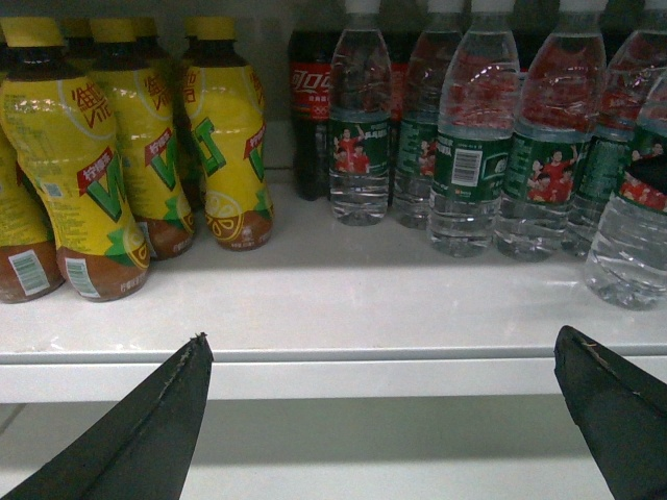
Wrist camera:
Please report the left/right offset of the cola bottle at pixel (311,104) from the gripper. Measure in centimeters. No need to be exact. 4 cm to the left
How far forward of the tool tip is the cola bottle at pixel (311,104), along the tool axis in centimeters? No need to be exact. 41 cm
